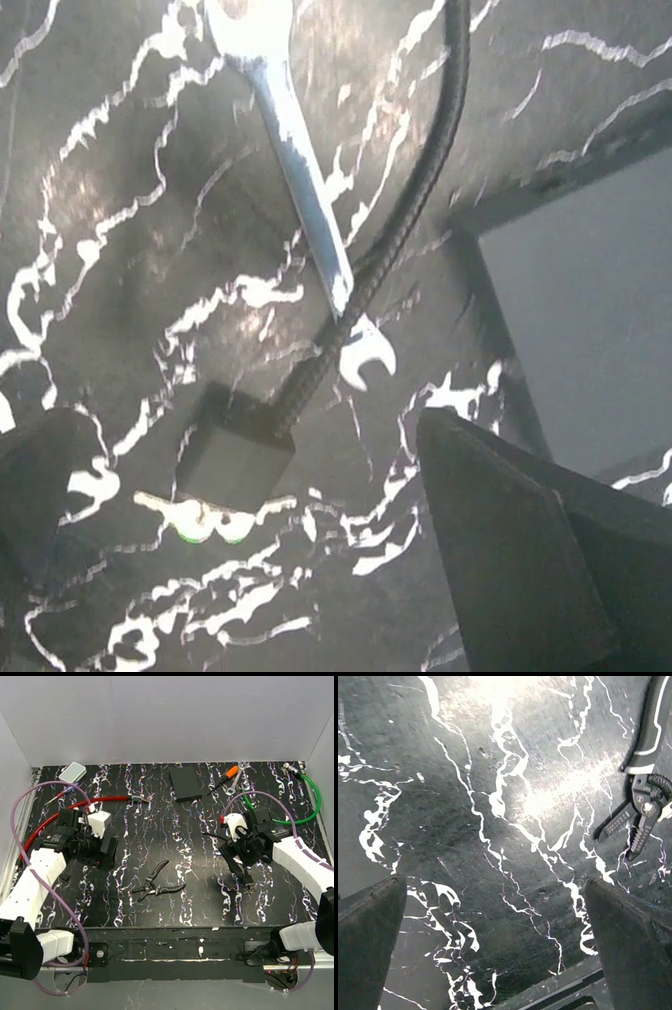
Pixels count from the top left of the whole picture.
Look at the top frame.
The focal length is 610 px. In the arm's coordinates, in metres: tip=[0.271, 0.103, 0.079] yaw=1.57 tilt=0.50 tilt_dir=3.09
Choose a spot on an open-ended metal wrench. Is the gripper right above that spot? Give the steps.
Open-ended metal wrench: at (298, 154)
Going straight down, the gripper lands at: (241, 328)
Error right in the image: about 0.018 m
Error up in the image: about 0.058 m
Image right, in the arm's axes = (cos(yaw), sin(yaw)) = (cos(1.57), sin(1.57)) = (0.001, 1.000)
Image up, in the arm's axes = (-sin(yaw), cos(yaw)) = (-1.000, 0.001)
Move = error right * image right + error up * image up = 0.018 * (0.001, 1.000) + 0.058 * (-1.000, 0.001) = (-0.058, 0.018) m
Goal = tip + move = (0.271, 0.103) + (-0.058, 0.018) = (0.213, 0.121) m
Distance to move = sqrt((-0.058)^2 + 0.018^2) = 0.061 m
Lined up (within 0.02 m)? 0.061 >= 0.02, so no
